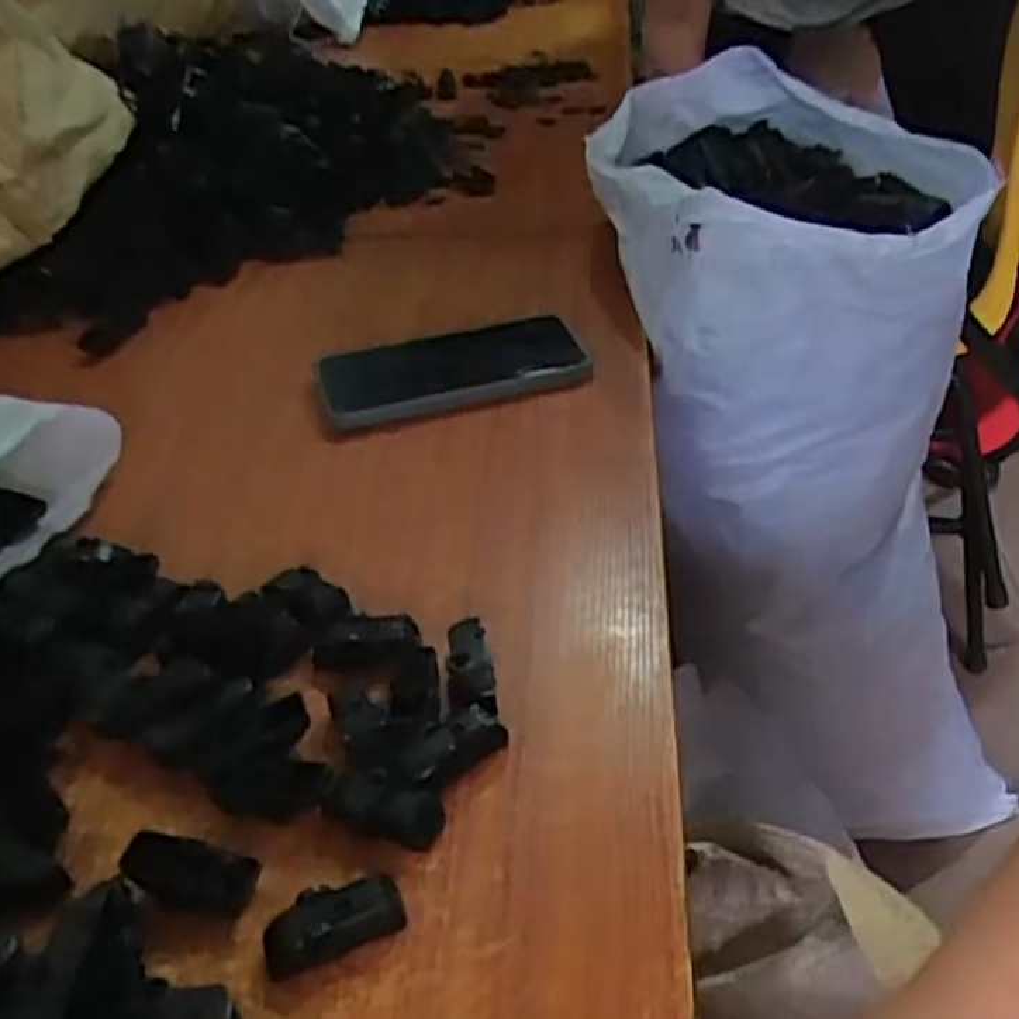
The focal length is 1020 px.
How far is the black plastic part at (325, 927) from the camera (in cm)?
34.7
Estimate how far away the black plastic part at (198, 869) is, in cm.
35.8
